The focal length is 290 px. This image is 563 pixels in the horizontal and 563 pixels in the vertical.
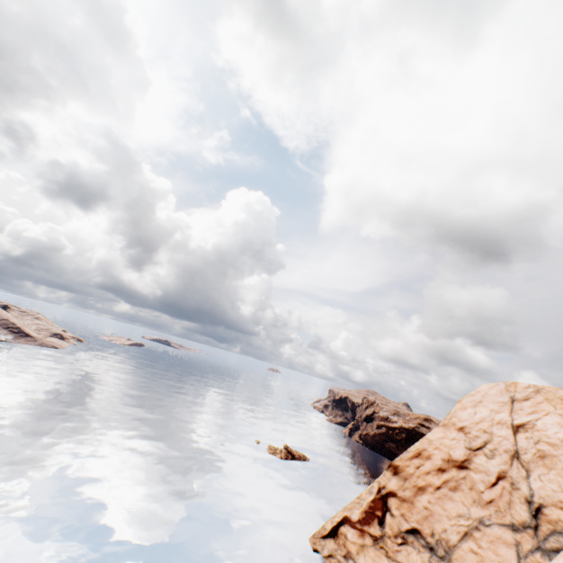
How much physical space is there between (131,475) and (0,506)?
1522cm

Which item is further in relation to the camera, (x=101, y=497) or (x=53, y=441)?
(x=53, y=441)

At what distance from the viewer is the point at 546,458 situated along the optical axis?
102ft

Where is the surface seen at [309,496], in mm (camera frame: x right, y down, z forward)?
(4943, 38171, 50934)

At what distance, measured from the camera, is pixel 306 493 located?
51.9m

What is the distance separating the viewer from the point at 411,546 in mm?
36252

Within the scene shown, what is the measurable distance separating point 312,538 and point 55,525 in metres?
30.3

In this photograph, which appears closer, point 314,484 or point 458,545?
point 458,545

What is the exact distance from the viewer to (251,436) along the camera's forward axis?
245ft

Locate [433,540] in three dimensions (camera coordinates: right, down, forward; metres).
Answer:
(18.22, 31.19, 34.70)

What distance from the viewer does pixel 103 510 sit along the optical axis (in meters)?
33.4

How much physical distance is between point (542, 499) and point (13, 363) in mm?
112640

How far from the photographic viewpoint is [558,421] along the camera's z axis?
33.1 metres

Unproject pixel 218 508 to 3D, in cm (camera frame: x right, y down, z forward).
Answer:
(-884, 3164, 3997)

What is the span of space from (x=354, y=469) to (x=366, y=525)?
122 ft

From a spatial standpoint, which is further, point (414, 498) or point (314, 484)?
point (314, 484)

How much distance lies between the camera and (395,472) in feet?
145

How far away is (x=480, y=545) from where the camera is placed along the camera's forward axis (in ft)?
99.5

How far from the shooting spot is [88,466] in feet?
136

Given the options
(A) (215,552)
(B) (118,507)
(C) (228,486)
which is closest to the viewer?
(A) (215,552)

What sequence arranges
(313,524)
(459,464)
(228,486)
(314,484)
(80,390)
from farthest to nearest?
(80,390) > (314,484) > (228,486) > (313,524) > (459,464)

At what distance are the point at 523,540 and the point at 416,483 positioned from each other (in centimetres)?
1381

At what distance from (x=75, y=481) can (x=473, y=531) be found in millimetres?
48018
